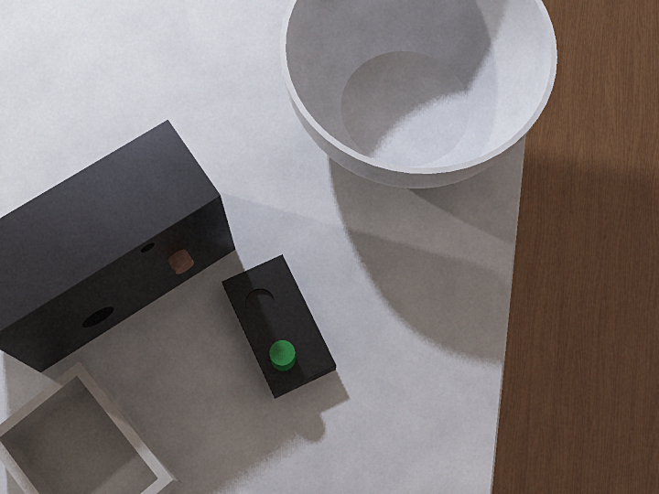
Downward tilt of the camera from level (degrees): 72
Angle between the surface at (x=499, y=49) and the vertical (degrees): 30
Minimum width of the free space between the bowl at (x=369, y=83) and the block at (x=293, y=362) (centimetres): 9.1
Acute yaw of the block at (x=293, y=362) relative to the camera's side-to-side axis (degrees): 64
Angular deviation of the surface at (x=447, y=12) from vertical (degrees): 30
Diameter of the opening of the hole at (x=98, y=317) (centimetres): 2.8
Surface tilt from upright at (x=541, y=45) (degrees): 6
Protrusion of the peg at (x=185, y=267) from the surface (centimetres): 1.2
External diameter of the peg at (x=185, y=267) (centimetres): 1.7
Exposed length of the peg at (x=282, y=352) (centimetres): 2.4
